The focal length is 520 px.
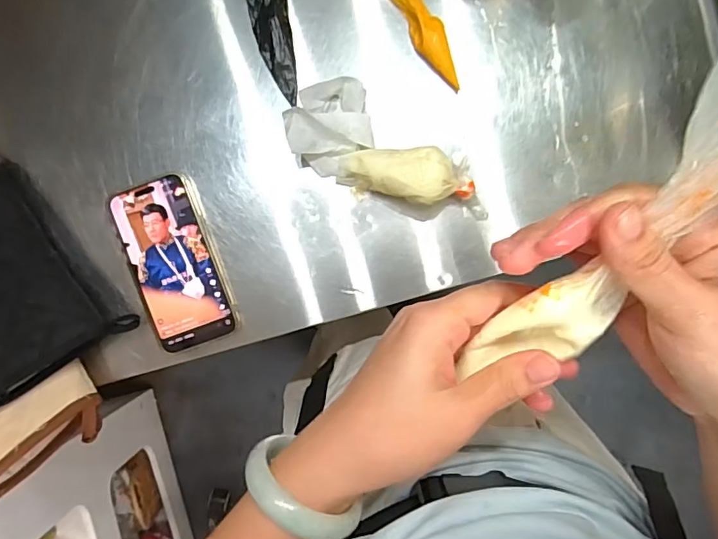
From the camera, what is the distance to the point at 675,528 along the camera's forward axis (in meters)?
0.336

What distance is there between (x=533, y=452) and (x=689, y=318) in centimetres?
19.3

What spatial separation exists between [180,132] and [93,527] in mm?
797

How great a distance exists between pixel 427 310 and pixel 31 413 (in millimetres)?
410

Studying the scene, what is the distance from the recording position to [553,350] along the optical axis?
246 millimetres

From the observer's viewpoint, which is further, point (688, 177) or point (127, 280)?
point (127, 280)

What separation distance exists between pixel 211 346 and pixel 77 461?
0.555m

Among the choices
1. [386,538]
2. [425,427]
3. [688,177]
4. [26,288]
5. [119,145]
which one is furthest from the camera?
[119,145]

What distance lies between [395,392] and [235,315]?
29.6 centimetres

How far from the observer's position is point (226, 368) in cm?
132.3

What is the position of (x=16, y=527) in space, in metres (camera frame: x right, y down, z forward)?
(-0.480, 0.361, 0.703)

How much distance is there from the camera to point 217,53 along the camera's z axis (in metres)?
0.486

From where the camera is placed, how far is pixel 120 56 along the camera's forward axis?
19.43 inches

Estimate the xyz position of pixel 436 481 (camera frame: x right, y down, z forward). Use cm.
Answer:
(4.9, 13.5, 32.5)

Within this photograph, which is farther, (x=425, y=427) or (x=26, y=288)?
(x=26, y=288)

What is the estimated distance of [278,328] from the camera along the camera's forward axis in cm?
49.1

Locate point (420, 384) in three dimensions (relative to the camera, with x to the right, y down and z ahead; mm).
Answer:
(26, 50, 222)

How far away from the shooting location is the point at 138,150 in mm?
493

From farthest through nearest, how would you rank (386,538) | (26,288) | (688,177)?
(26,288) > (386,538) > (688,177)

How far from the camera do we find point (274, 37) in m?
0.479

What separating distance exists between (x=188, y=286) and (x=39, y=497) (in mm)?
533

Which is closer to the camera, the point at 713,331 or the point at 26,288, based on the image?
the point at 713,331

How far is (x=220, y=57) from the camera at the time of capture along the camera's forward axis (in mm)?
486
